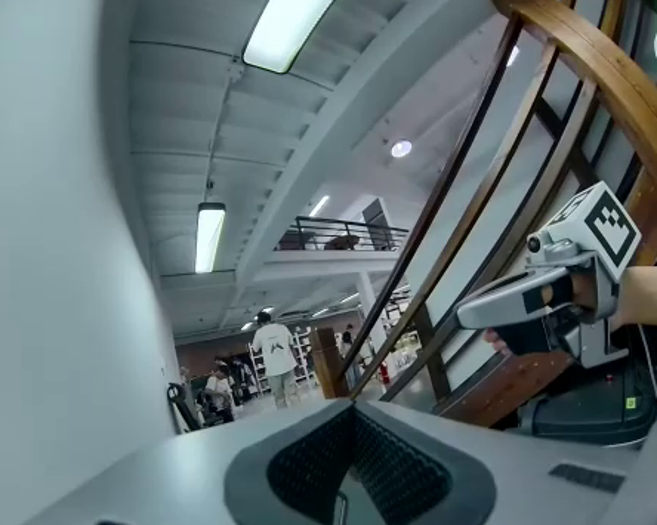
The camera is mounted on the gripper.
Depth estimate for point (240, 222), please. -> 247 cm
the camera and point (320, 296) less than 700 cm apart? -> yes
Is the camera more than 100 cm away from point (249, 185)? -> yes
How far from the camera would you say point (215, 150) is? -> 150 cm
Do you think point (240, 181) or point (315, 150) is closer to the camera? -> point (315, 150)
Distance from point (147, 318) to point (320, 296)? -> 386 cm
